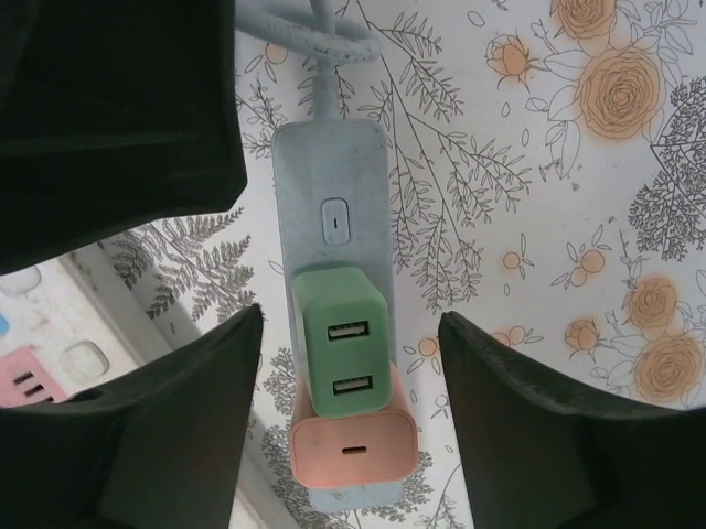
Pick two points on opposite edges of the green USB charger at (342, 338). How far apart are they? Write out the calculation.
True size: about 4.9 cm
Edges: (336, 267), (350, 414)
Size in pixels = sqrt((350 - 336)^2 + (414 - 267)^2) = 148 px
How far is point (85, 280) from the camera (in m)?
0.165
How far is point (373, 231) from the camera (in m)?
0.163
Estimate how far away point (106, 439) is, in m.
0.057
